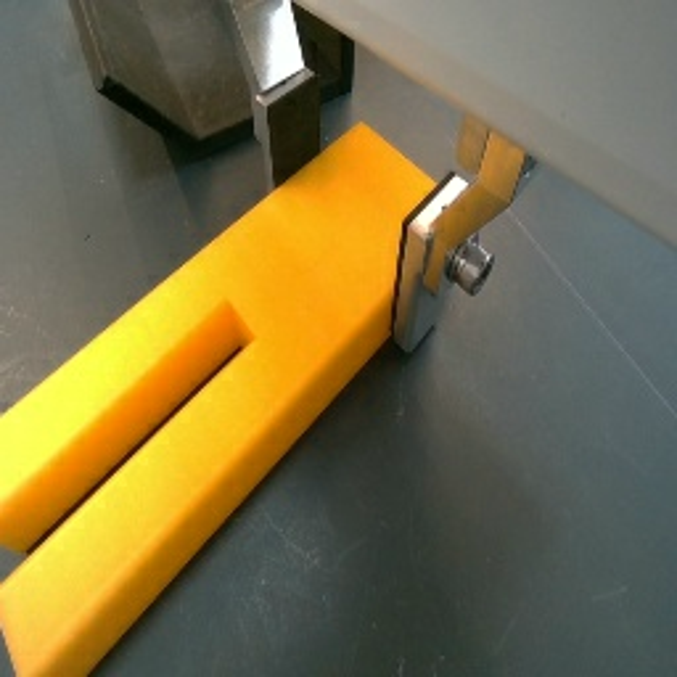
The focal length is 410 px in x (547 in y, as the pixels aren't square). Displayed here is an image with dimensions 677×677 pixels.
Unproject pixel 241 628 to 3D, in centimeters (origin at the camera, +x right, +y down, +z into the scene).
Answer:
(-2.3, 5.6, 10.6)

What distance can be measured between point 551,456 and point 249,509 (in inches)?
3.58

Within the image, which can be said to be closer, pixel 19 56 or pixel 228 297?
pixel 228 297

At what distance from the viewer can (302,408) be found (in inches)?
4.49

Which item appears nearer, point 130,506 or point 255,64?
point 130,506

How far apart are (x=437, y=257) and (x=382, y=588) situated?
0.07 meters

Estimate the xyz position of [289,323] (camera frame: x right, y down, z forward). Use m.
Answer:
(-0.012, -0.003, 0.117)

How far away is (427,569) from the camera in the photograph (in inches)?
4.40

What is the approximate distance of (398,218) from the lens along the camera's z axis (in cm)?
13.1

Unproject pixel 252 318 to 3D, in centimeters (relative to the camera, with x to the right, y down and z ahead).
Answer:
(-2.2, -0.4, 11.8)

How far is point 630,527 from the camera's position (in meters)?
0.12

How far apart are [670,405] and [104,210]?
0.695 ft

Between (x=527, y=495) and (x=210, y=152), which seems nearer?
(x=527, y=495)

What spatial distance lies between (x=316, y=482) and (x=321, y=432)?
1.2 centimetres

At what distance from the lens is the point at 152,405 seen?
116mm

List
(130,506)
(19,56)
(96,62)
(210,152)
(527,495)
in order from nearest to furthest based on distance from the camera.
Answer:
(130,506), (527,495), (96,62), (210,152), (19,56)

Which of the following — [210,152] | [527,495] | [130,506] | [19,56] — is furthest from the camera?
[19,56]

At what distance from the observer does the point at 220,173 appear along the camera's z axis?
0.576 ft

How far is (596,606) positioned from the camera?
4.24 inches

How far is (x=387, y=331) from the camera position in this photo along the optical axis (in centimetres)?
13.0

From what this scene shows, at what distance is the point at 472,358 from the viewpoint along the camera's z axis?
0.14m

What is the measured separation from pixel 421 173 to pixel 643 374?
0.09 meters

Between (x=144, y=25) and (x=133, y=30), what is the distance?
2.3 cm
